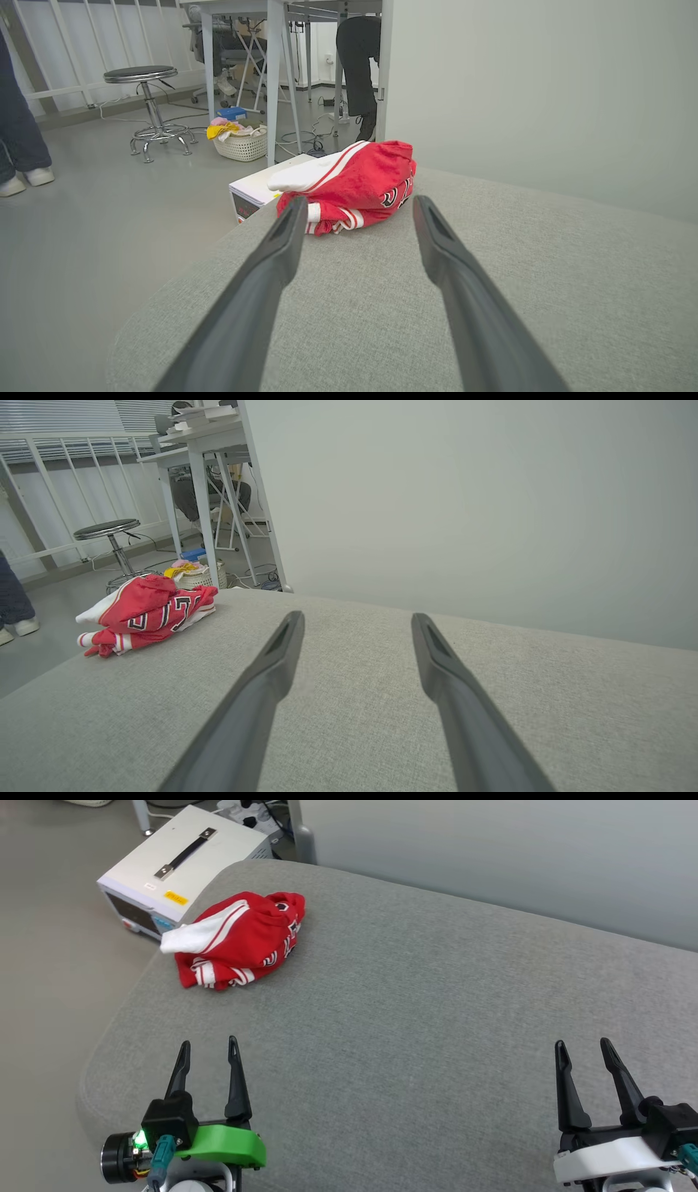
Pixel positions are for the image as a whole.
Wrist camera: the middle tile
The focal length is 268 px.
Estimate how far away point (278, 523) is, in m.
0.794
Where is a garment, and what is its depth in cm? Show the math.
Location: (147, 617)
Edge pixels: (135, 577), (156, 642)
Span in pixels = √((156 − 135)² + (642 − 577)²) = 68 px
Physical span ≈ 10.3 cm
Distance = focal length × physical span ÷ span in pixels = 268 × 10.3 ÷ 68 = 40.6 cm
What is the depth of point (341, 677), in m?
0.298
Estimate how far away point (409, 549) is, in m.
0.628
